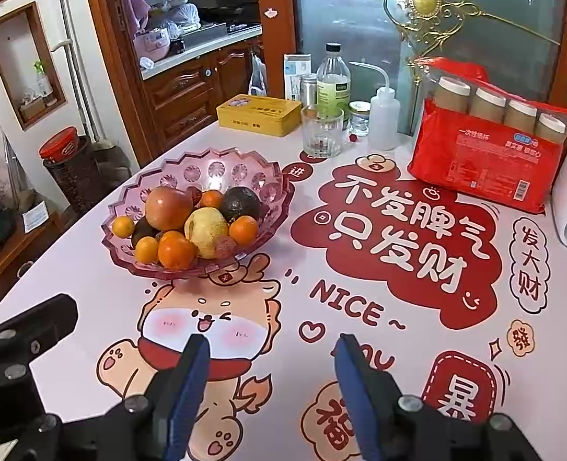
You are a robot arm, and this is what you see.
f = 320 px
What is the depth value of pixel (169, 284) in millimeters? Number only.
415
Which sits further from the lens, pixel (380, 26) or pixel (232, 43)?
pixel (232, 43)
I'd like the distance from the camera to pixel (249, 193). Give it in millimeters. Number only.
440
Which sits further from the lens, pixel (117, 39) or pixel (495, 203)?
pixel (117, 39)
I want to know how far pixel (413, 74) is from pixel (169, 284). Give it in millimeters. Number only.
650
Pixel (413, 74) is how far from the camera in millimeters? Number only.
616
